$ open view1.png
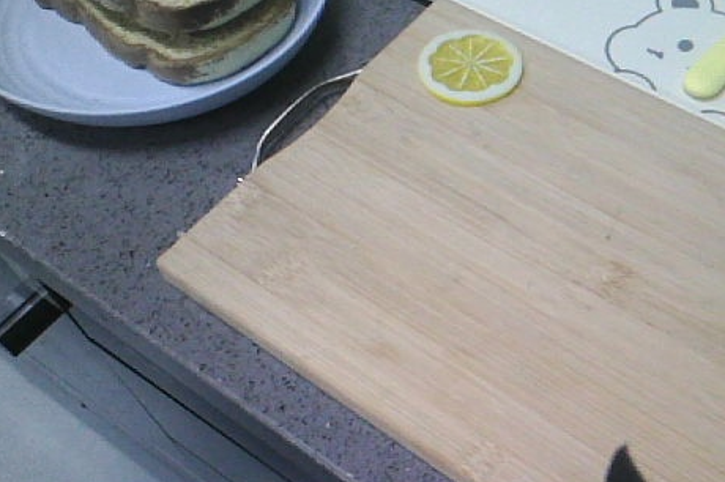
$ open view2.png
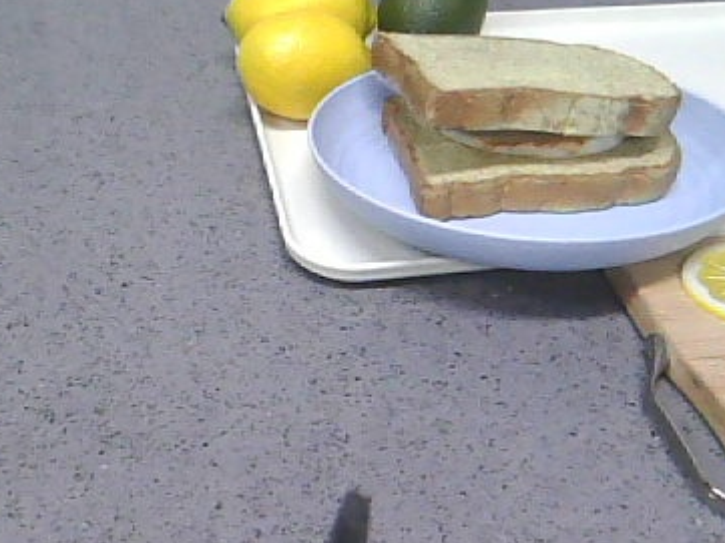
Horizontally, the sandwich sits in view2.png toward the right.
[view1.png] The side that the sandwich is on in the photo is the left.
